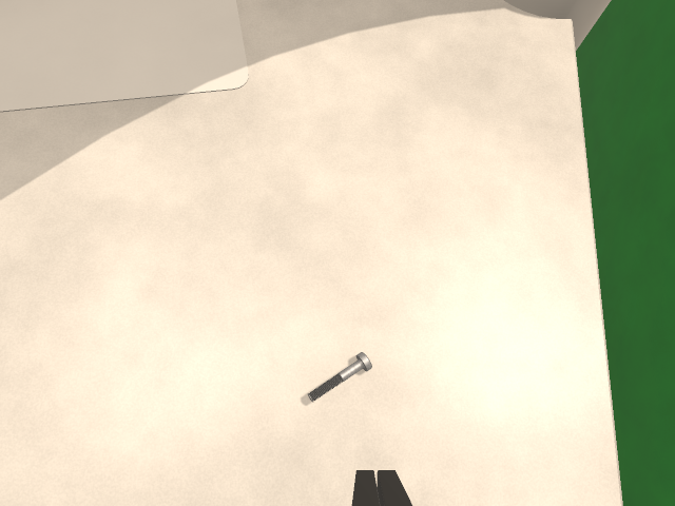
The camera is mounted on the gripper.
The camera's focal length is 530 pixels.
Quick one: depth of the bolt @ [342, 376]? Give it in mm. Its depth is about 204 mm.
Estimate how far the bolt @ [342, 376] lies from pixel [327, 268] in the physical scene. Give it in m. About 0.047 m, straight-line.
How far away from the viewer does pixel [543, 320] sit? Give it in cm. 22.7 cm or so.
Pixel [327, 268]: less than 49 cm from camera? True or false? true
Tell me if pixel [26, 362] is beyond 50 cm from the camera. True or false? false
